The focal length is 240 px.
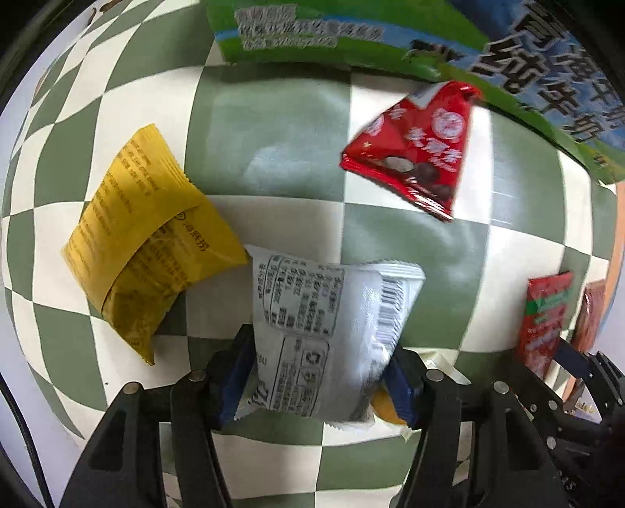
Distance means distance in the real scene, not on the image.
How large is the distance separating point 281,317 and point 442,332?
0.090 metres

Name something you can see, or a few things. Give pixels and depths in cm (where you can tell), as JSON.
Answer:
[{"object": "red chocolate packet", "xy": [418, 152]}, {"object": "white snack packet", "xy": [324, 332], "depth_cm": 8.4}, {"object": "yellow packet", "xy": [144, 245]}]

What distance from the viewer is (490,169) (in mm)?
98

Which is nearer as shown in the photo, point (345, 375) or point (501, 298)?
point (345, 375)

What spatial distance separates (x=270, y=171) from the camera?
0.101 metres

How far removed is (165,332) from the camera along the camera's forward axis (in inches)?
4.73

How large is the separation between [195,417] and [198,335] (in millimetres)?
76

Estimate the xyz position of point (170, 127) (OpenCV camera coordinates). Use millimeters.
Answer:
(-76, -72, 95)

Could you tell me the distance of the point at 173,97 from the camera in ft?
0.302

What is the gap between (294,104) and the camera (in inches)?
3.75

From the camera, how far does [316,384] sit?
0.088 meters

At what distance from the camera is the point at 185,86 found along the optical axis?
0.091 m

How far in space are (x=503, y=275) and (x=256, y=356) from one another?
13.9 centimetres

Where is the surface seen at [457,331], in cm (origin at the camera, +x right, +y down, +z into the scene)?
(8.1, 3.7, 11.5)

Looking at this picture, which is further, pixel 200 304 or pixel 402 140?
pixel 200 304

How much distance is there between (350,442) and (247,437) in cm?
7.3

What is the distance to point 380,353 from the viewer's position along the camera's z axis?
8.6 cm
